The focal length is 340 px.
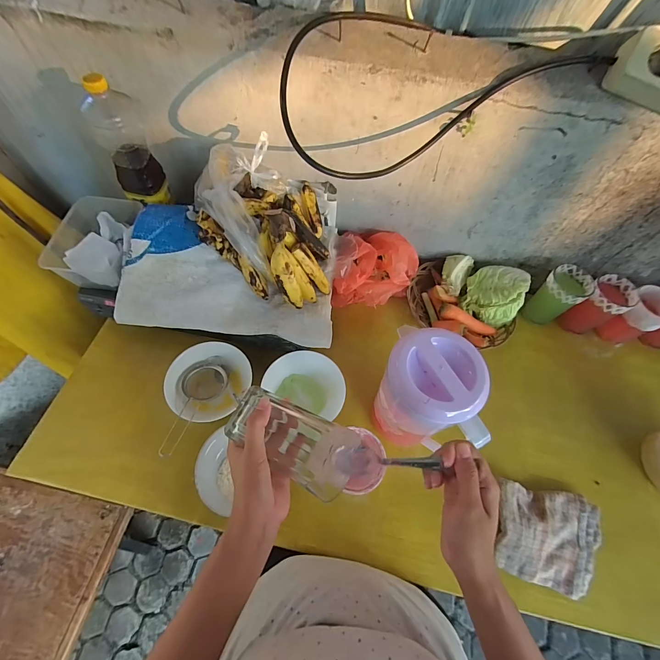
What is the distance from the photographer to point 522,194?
0.588m

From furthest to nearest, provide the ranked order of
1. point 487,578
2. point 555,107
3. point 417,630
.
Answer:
point 555,107, point 417,630, point 487,578

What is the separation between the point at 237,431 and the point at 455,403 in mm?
252

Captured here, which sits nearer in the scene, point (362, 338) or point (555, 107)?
point (555, 107)

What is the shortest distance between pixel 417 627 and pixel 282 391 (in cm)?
38.6

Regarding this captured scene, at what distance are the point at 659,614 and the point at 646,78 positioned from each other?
2.436ft

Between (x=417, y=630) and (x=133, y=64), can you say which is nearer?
(x=417, y=630)

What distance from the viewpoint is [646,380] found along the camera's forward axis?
0.692 m

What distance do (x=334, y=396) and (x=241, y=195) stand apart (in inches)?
15.16

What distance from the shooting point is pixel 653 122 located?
1.489ft

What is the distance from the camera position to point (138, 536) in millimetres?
1129

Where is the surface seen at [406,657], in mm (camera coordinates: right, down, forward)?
(60, 259, 266)

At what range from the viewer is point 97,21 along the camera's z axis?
49.1cm

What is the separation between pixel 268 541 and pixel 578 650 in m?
1.401

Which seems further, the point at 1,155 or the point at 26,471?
the point at 1,155

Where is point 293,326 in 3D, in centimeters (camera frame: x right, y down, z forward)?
(-6.1, -0.6, 57.4)

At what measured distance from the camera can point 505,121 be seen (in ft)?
1.610

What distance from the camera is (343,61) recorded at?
1.542 feet

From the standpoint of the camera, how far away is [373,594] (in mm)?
377

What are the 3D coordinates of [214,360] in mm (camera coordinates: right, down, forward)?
(-218, 58, 633)

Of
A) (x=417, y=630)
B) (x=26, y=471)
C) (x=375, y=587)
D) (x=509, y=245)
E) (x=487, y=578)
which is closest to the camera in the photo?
(x=487, y=578)

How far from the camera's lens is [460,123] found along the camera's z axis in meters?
0.507

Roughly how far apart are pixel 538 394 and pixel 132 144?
84.7 centimetres
